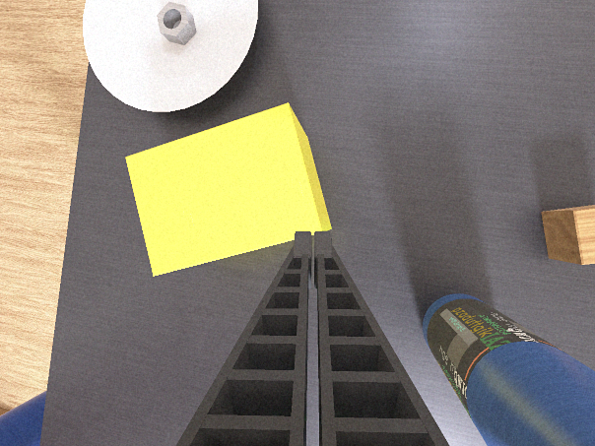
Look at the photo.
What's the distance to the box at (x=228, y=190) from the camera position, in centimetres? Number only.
17.9

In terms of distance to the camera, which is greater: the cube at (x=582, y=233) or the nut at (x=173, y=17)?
nut

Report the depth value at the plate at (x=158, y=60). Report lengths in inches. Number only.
10.5

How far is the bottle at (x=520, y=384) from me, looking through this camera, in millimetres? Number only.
117

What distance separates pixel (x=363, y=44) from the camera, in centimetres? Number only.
23.8

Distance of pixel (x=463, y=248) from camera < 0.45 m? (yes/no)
yes

